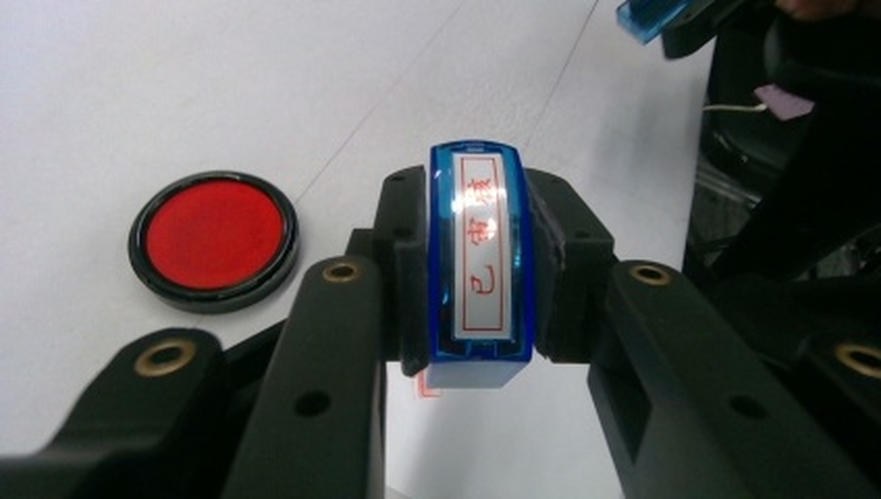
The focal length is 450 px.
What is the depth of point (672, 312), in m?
0.07
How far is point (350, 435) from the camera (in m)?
0.05
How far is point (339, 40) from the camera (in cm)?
29.7
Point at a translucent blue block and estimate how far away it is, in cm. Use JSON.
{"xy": [481, 300], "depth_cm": 8.6}
